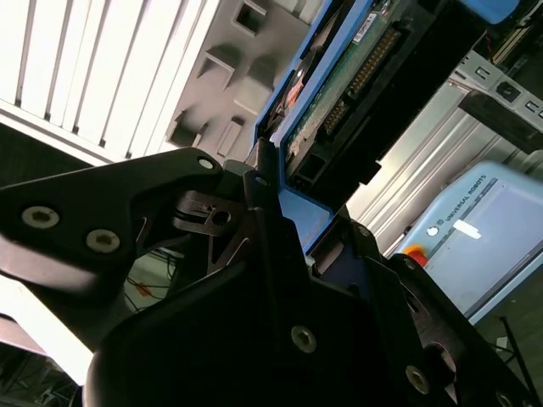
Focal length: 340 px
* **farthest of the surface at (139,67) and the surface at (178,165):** surface at (139,67)
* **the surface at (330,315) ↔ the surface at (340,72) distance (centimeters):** 9.1
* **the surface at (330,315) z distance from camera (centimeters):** 8.1
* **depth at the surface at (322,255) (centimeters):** 13.1
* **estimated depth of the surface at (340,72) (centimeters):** 12.8
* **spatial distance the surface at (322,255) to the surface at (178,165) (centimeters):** 6.5
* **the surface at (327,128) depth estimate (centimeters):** 12.4
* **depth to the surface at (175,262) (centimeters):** 145.5
